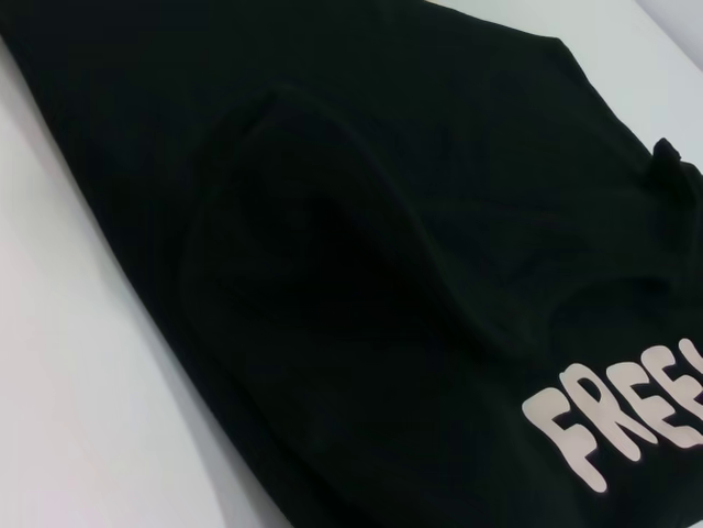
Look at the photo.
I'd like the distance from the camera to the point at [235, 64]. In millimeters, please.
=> Roughly 370 millimeters.
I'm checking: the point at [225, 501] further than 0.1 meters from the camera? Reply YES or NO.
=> YES
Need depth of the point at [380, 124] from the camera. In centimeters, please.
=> Roughly 40.8 centimeters.
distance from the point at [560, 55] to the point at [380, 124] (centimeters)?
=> My estimate is 24.9 centimeters.
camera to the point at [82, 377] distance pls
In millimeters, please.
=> Looks like 212 millimeters.
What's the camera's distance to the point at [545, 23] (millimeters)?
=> Its depth is about 699 millimeters.
